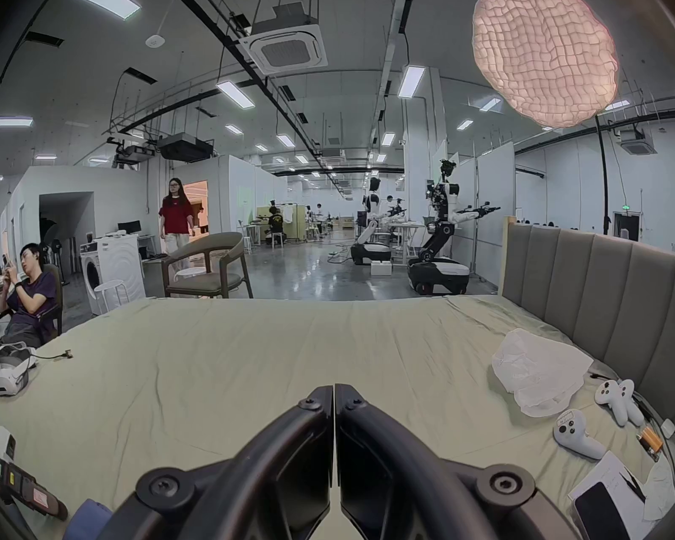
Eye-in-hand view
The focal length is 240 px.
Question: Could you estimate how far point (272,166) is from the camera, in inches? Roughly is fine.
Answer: Depth: 299 in.

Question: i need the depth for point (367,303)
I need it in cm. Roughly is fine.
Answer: Looks like 98 cm.

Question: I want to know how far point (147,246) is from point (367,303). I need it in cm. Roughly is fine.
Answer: 796 cm or so.

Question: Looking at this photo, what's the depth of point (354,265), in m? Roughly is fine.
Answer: 4.24 m.

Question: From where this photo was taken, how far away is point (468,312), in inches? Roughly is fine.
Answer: Looks like 33 in.

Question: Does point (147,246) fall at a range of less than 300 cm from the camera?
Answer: no

